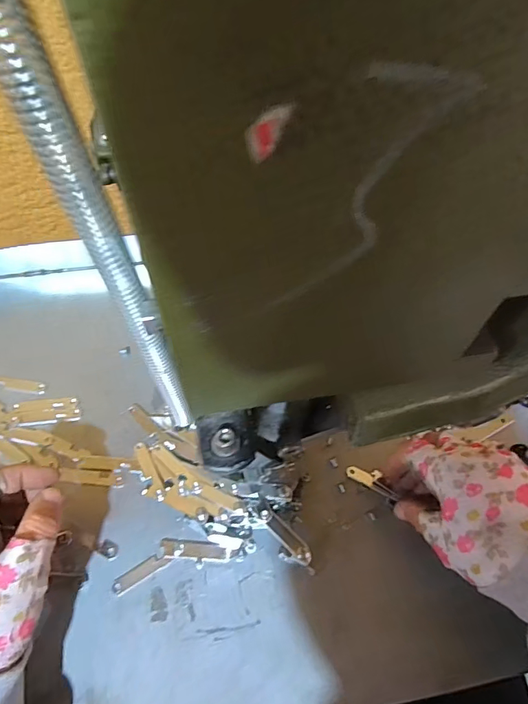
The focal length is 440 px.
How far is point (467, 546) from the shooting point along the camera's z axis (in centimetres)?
25.9

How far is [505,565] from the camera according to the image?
244 millimetres

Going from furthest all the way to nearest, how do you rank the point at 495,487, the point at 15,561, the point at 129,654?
the point at 129,654 > the point at 495,487 > the point at 15,561

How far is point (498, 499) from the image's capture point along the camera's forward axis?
0.836 ft

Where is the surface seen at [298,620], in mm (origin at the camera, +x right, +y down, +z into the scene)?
(23, 183, 301)

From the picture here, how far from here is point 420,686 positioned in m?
0.28

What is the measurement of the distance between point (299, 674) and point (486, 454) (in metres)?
0.19

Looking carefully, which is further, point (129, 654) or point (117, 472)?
point (117, 472)

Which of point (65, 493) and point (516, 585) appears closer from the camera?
point (516, 585)

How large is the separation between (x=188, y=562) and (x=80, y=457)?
12.0cm

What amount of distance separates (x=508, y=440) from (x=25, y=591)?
35.6 centimetres

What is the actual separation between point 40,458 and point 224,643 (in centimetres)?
19.4

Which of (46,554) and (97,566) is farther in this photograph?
(97,566)

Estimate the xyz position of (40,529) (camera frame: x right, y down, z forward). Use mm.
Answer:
(-126, 100, 250)

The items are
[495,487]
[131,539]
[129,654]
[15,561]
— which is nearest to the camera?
[15,561]

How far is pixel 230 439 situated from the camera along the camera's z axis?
19.9 cm

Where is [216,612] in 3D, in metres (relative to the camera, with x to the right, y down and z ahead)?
(-0.032, 0.179, 0.303)

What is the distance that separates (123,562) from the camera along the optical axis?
0.32m

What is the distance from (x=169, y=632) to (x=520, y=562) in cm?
22.2

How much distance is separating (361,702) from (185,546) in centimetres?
14.8

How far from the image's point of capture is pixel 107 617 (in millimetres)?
299

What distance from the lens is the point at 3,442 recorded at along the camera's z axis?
36.0 centimetres

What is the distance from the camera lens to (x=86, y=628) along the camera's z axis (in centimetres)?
29.5
